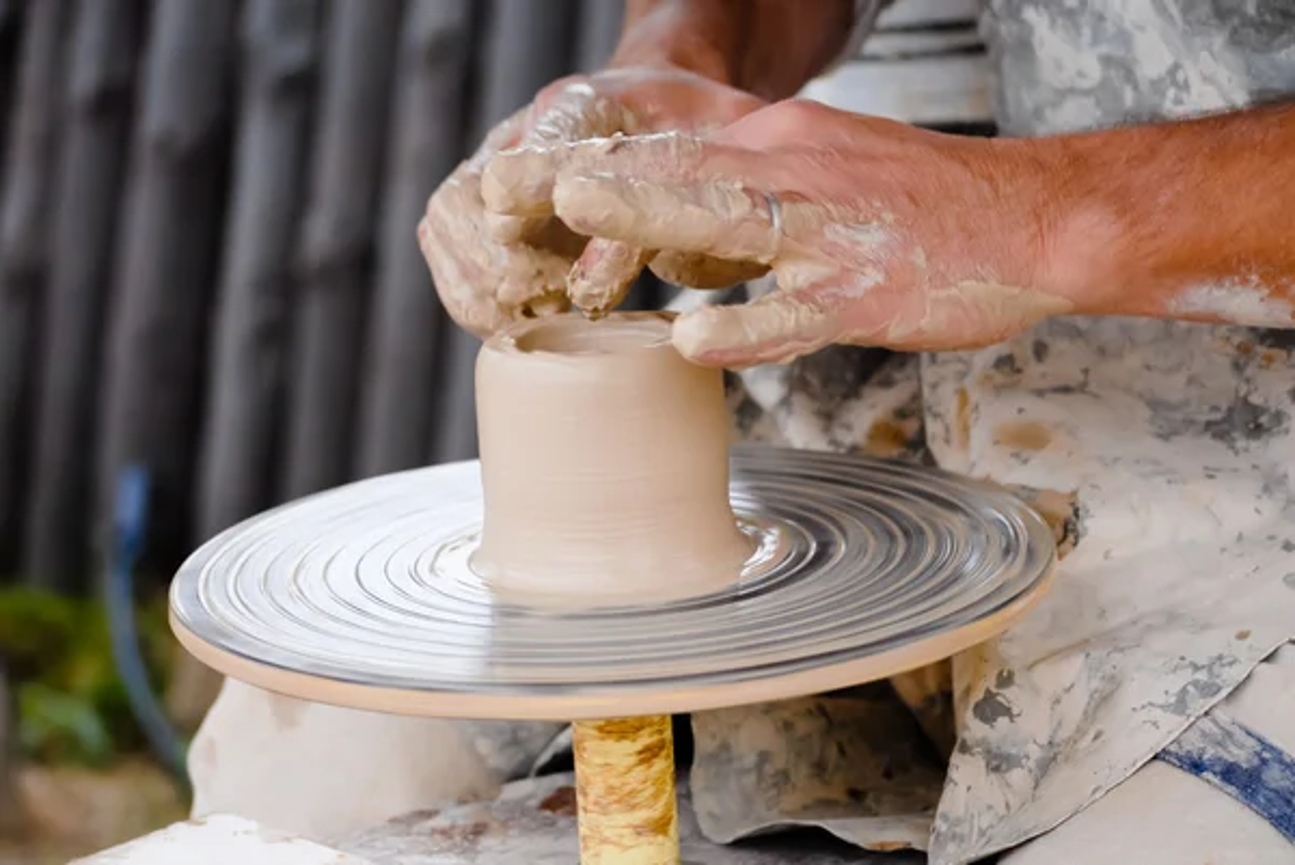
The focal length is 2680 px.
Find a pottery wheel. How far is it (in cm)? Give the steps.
Pixel: (689, 654)
Endpoints: (178, 622), (1052, 564)
Size in pixels = sqrt((1052 - 178)**2 + (622 - 564)**2) = 876 px
Physical size ~ 29.1 cm
Distance = focal length * physical size / size in pixels = 2680 * 29.1 / 876 = 89.0 cm
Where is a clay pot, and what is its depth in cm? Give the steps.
Pixel: (603, 464)
Endpoints: (544, 320), (657, 598)
Size in pixels = sqrt((657 - 544)**2 + (598 - 320)**2) = 300 px
Physical size ~ 10.1 cm
Distance = focal length * physical size / size in pixels = 2680 * 10.1 / 300 = 90.2 cm
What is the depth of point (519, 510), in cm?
91.2
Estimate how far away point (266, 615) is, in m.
0.89
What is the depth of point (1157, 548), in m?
0.95
